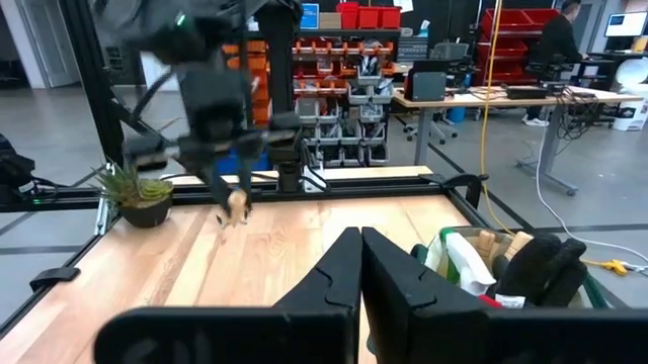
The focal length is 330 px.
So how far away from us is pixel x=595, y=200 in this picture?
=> 2.56 m.
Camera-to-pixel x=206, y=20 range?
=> 0.34 m.
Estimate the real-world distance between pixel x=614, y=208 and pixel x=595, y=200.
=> 0.14 m.
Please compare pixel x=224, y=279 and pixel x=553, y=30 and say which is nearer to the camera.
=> Pixel x=224, y=279.
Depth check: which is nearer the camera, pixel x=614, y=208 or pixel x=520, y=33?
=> Pixel x=614, y=208.
